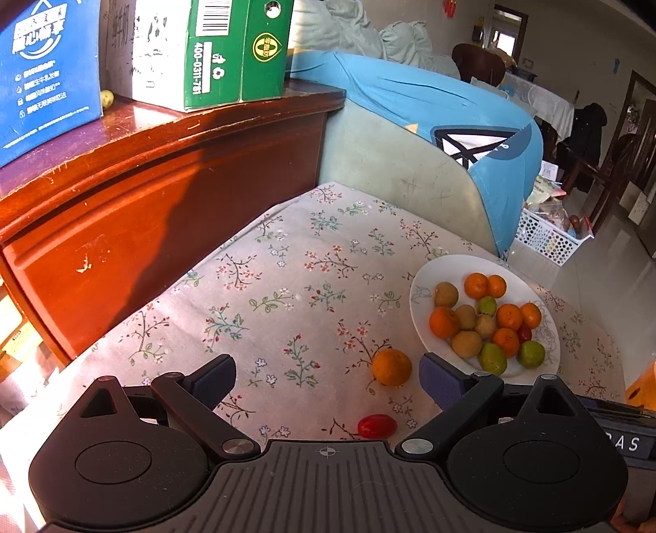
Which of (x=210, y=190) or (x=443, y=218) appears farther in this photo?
(x=443, y=218)

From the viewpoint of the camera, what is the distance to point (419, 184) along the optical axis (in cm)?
41.7

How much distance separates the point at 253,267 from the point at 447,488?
1.026 feet

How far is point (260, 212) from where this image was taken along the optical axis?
1.306 feet

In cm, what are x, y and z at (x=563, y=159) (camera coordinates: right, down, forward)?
(173.9, -92.2, 164.3)

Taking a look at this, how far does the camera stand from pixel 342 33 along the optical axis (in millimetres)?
585

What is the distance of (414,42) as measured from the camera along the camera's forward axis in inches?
32.65

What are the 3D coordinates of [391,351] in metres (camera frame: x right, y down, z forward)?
(0.053, 0.058, 0.253)

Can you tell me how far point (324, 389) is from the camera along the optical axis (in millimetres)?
246

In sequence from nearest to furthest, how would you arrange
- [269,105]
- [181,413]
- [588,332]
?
[181,413] < [269,105] < [588,332]

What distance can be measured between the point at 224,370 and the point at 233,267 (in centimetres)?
22.2

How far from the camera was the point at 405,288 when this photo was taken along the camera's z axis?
1.120 ft

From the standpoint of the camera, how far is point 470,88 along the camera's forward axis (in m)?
0.311

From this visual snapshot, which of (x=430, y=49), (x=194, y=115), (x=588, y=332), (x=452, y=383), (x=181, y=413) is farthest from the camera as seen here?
(x=430, y=49)

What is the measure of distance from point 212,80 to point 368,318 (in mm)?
270

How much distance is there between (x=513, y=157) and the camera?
12.56 inches

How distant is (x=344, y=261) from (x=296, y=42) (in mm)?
497

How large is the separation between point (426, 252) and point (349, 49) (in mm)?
615

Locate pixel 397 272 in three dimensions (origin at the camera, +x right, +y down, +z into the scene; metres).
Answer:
(0.081, -0.013, 0.358)

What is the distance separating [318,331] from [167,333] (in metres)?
0.145

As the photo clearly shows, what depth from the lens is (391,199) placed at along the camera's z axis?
17.94 inches

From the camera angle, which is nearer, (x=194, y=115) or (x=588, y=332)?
(x=194, y=115)

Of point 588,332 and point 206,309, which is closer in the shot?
point 206,309
